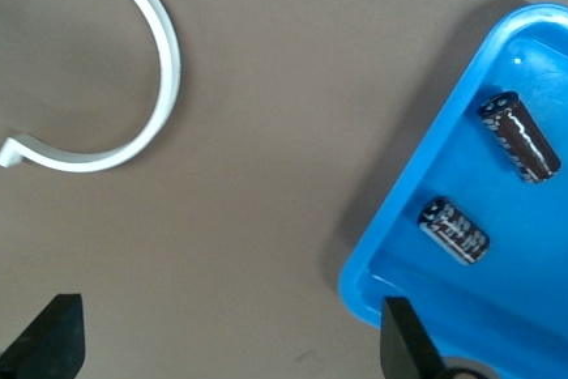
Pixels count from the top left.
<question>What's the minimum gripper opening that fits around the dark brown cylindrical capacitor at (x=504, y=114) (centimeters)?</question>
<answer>about 2.5 cm</answer>
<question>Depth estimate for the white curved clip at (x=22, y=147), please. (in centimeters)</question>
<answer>about 38.5 cm</answer>
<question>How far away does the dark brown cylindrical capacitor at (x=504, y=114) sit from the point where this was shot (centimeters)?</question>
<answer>about 33.5 cm</answer>
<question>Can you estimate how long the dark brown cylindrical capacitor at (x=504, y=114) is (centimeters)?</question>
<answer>about 6.7 cm</answer>
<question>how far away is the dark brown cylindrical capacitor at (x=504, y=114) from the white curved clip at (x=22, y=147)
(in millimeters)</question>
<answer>about 348 mm</answer>
